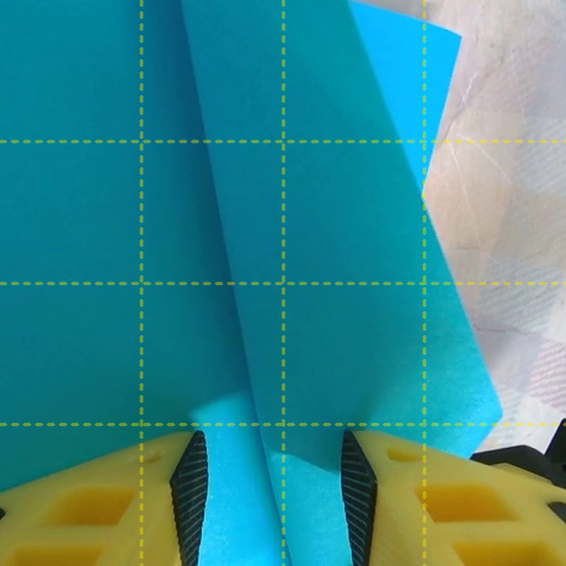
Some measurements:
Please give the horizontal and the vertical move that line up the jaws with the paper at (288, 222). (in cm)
Right: 0.2 cm, up: 4.5 cm.
